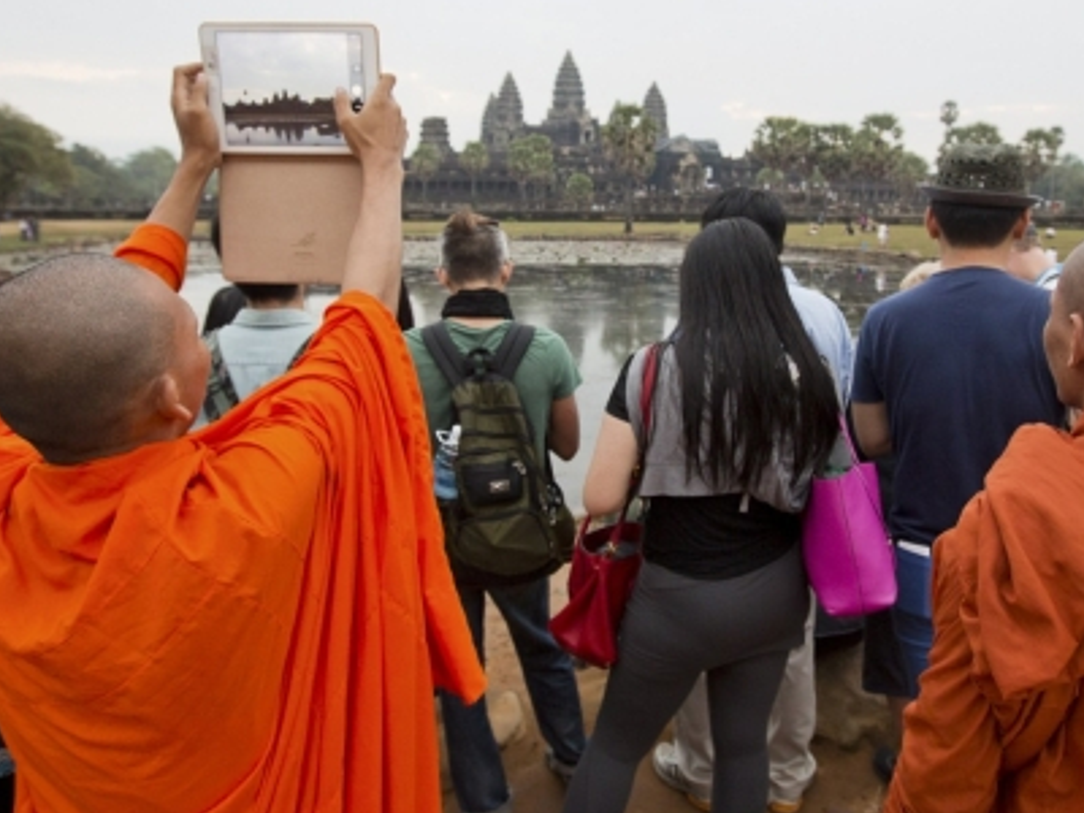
what depth is the purple bag at
223 cm
Estimate how far from the lens the woman with long black hair near (700, 562) is.
221 cm
What depth does the camera see the black leggings near (657, 692) at?
226 cm
For this image, is the camera closer to the point at (247, 578) or not, when compared with the point at (968, 174)? (Y/N)
Y
Find the depth of the point at (955, 752).
149 cm
How much is the distance from the woman with long black hair near (700, 562) to the purple bag near (849, 540)?
33 cm
Report the point-to-point distance between the point at (968, 174) and the black leggings near (657, 692).
152 cm
What is the direct line distance between the point at (277, 784) and the point at (955, 752)?
99 cm
